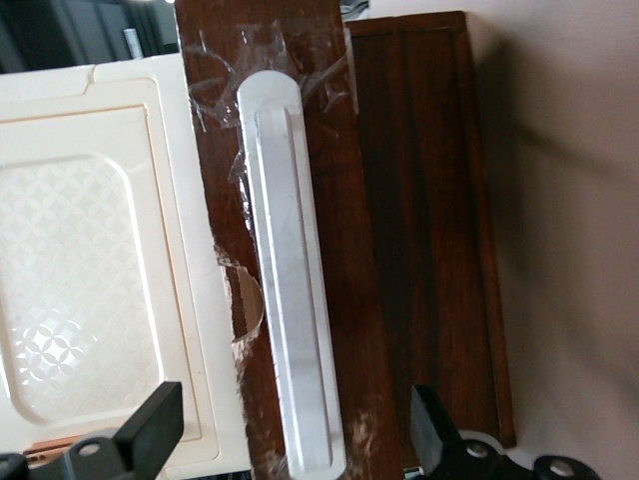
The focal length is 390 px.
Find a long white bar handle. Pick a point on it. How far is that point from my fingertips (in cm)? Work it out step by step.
Where the fingertips would meet: pixel (293, 369), depth ≈ 16.3 cm
Long white bar handle: pixel (272, 115), depth ≈ 17.1 cm
Ahead = object depth − fingertip depth = 17.1 − 16.3 = 0.8 cm
Right of the fingertips ≈ -1.0 cm
Down from the fingertips ≈ -11.0 cm
Distance = √(ahead² + right² + down²) = √(0.8² + (-1.0)² + (-11.0)²) = 11.1 cm
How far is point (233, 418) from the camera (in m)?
0.31
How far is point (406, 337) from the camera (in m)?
0.30
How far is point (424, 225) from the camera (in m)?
0.30
